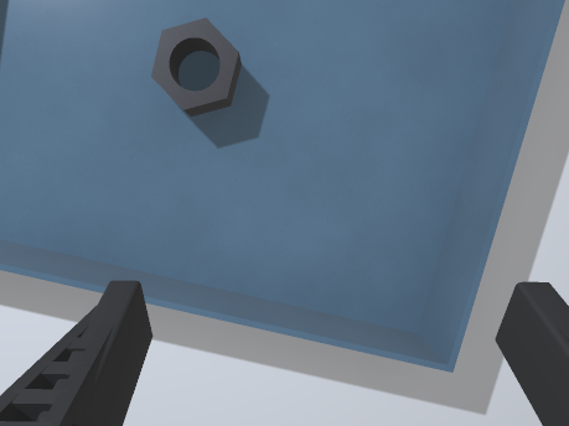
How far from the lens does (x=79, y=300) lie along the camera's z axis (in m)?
0.243

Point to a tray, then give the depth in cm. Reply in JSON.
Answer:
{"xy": [244, 193], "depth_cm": 23.9}

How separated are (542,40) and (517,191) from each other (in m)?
0.080

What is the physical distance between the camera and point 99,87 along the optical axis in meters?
0.234

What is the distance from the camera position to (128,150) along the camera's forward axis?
236 millimetres

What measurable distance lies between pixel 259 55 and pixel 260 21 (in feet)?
0.054

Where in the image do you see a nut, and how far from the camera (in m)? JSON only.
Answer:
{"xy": [187, 45], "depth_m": 0.223}

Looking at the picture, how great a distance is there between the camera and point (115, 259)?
0.784 feet

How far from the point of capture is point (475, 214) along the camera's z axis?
21.5cm

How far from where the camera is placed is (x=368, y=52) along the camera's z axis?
237 millimetres

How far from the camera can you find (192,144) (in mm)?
237

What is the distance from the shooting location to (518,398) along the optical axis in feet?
0.829

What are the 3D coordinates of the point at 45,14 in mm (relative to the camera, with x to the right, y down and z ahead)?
(-127, -104, 232)

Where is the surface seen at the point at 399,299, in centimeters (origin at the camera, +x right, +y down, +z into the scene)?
(6.4, 4.9, 24.5)
